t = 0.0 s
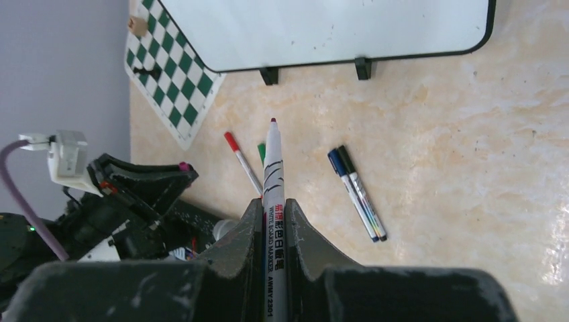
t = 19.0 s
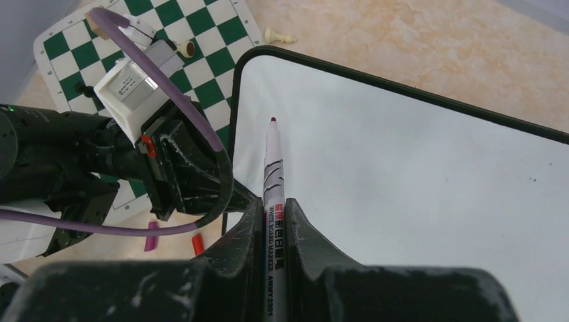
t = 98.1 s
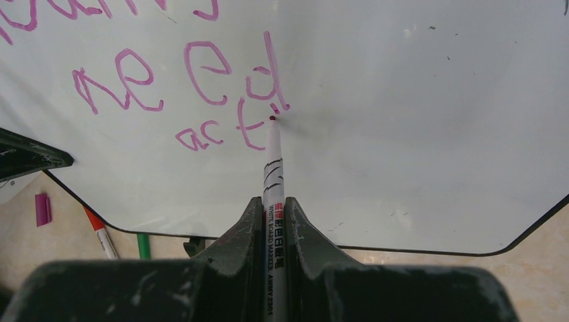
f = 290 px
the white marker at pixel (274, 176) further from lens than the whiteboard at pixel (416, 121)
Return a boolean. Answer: False
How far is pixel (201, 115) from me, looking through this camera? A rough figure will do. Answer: 18 cm
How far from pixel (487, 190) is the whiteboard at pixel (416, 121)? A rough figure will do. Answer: 9 cm
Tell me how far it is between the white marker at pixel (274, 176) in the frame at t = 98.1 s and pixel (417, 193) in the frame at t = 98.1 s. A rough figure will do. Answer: 13 cm
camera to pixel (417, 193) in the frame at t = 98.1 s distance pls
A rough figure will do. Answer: 22 cm
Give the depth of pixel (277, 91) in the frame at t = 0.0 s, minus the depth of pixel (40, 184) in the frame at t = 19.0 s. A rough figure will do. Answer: 24 cm
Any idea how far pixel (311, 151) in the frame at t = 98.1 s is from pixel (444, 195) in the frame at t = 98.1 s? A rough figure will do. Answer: 11 cm
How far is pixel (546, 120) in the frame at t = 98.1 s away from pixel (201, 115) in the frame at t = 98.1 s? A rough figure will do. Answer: 19 cm
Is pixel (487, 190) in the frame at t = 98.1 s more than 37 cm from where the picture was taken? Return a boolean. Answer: False
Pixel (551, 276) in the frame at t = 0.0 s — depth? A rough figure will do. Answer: 30 cm
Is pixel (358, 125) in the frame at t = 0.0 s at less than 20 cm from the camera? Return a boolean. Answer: False
